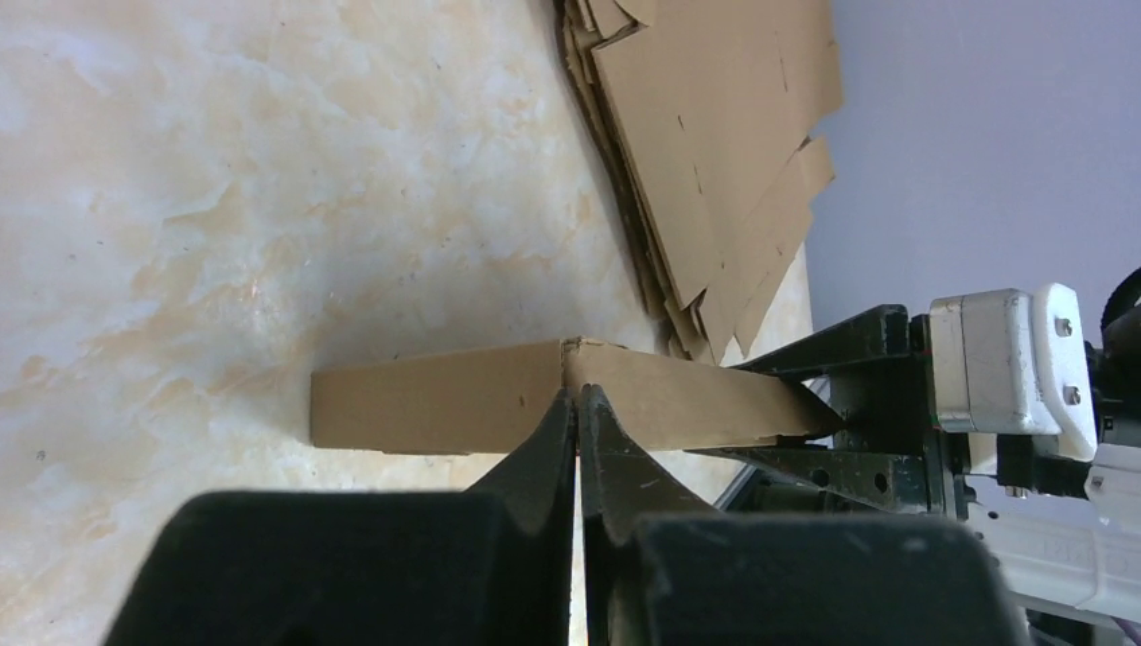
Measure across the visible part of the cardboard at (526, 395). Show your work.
Actual size ≈ 21.2 cm
Edges: (310, 399), (801, 392)
Apparent size = √((801 - 310)² + (399 - 392)²) = 491 px
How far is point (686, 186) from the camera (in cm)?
40.7
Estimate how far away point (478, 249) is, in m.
0.302
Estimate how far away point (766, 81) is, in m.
0.545
